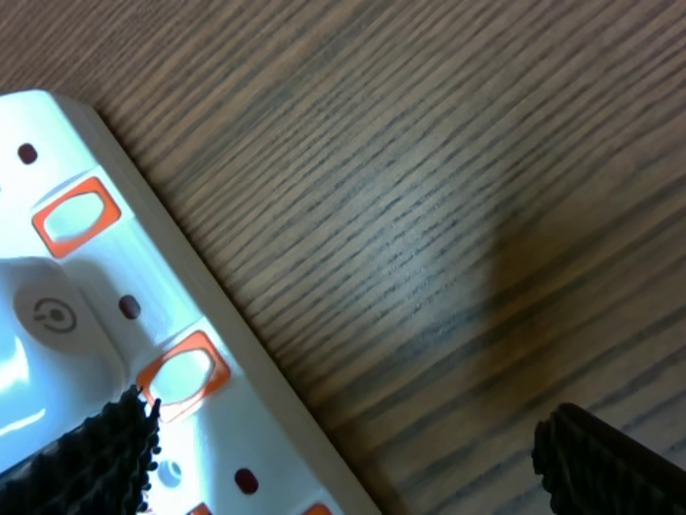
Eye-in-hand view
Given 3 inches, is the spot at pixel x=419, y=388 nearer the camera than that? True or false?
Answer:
false
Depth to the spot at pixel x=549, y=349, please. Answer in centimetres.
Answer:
Depth: 12.3 centimetres.
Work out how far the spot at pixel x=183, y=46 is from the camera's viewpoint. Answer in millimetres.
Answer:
Somewhere near 152 millimetres.
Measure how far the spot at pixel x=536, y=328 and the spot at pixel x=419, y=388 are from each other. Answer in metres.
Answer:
I get 0.037 metres.
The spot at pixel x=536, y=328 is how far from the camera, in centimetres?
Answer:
Looks like 12.4 centimetres.
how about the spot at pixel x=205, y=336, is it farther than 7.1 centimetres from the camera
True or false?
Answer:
true
